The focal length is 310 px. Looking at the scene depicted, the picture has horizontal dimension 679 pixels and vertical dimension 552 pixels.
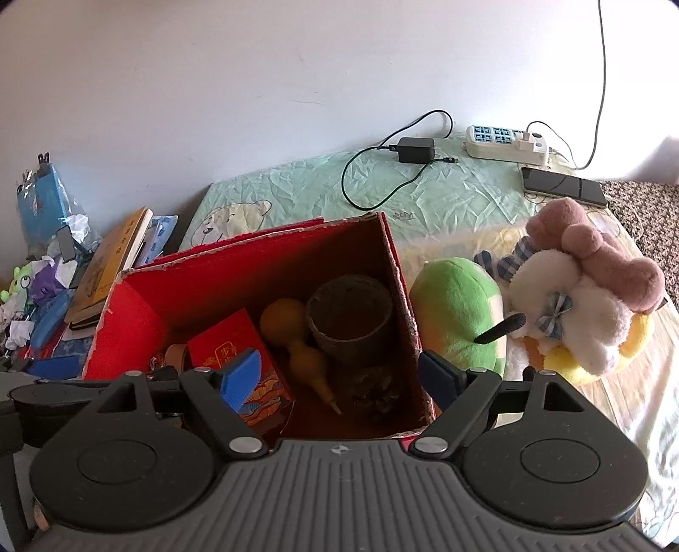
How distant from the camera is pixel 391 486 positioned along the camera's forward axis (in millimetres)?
44

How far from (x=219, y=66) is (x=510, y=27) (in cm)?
56.1

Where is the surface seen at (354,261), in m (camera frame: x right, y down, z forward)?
(0.012, -0.012, 0.298)

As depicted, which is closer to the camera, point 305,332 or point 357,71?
point 305,332

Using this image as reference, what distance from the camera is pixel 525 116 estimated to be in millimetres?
542

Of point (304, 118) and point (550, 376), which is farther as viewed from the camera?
point (304, 118)

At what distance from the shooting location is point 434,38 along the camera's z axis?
43.8cm

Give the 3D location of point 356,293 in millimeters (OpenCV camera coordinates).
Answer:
(14, 18, 312)

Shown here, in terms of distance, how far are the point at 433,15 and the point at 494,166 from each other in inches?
11.92

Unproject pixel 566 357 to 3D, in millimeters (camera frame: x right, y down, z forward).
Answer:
(180, 67, 201)

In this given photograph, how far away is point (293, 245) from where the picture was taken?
0.277 metres

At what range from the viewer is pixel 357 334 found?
0.313 m

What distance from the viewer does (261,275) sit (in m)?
0.299

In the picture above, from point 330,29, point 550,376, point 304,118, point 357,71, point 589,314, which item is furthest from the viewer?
point 304,118

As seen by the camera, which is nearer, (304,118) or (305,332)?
(305,332)

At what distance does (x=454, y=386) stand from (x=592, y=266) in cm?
18.7

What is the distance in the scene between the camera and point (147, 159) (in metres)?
0.575

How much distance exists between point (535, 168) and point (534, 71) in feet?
0.773

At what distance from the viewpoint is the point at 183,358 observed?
30.2 cm

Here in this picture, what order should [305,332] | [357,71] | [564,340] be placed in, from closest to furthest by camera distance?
[564,340] < [305,332] < [357,71]

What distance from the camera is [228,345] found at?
0.963 ft

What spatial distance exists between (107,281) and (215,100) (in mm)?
387

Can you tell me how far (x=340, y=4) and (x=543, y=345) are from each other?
574mm
